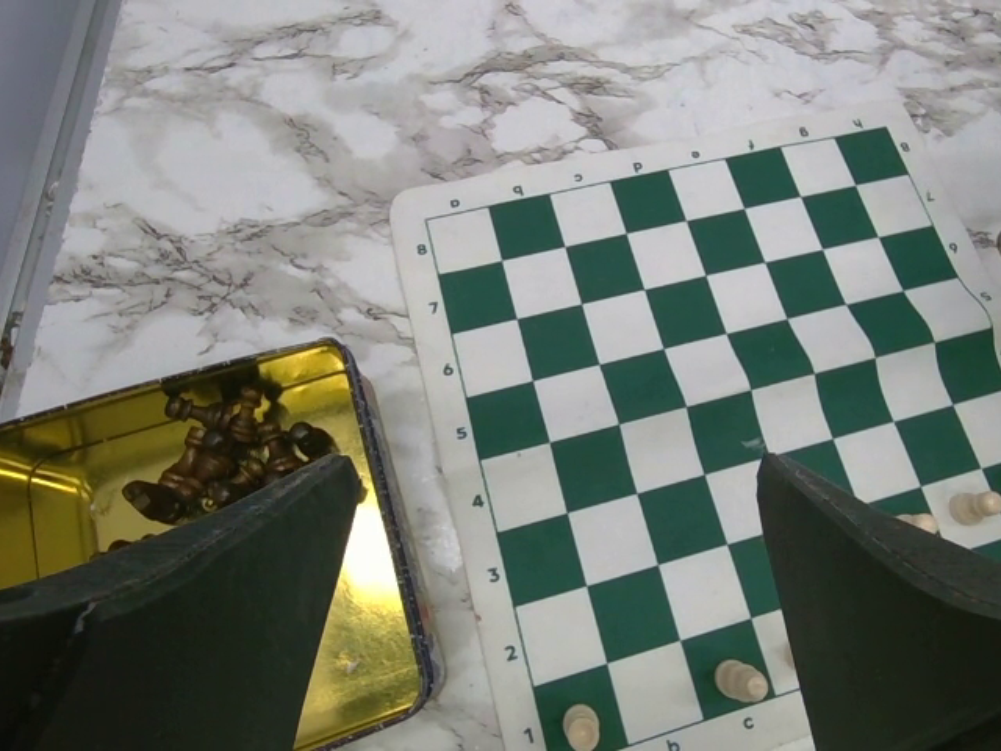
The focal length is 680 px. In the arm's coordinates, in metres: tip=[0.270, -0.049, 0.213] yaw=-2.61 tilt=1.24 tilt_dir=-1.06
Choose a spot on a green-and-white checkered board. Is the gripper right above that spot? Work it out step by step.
Green-and-white checkered board: at (704, 301)
Going straight down, the gripper lands at: (547, 565)
Error right in the picture: about 0.087 m
Error up in the picture: about 0.145 m
Picture right, in the arm's axes = (cos(yaw), sin(yaw)) = (cos(-2.61), sin(-2.61)) = (-0.862, -0.507)
Picture up, in the arm's axes = (-sin(yaw), cos(yaw)) = (0.507, -0.862)
Move = error right * picture right + error up * picture up = 0.087 * (-0.862, -0.507) + 0.145 * (0.507, -0.862) = (-0.001, -0.169) m
Target = tip + move = (0.270, -0.049) + (-0.001, -0.169) = (0.269, -0.218) m
Length of the move = sqrt((-0.001)^2 + (-0.169)^2) = 0.169 m
Lined up (within 0.02 m)? 0.169 >= 0.02, so no
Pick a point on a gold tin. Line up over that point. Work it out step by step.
Gold tin: at (41, 470)
Going straight down, the gripper lands at: (547, 565)
Error right in the picture: about -0.242 m
Error up in the picture: about 0.042 m
Picture right, in the arm's axes = (cos(yaw), sin(yaw)) = (cos(-2.61), sin(-2.61)) = (-0.862, -0.507)
Picture up, in the arm's axes = (-sin(yaw), cos(yaw)) = (0.507, -0.862)
Move = error right * picture right + error up * picture up = -0.242 * (-0.862, -0.507) + 0.042 * (0.507, -0.862) = (0.230, 0.086) m
Target = tip + move = (0.270, -0.049) + (0.230, 0.086) = (0.500, 0.037) m
Length of the move = sqrt(0.230^2 + 0.086^2) = 0.246 m
Lined up before the move (within 0.02 m)? 0.246 >= 0.02, so no
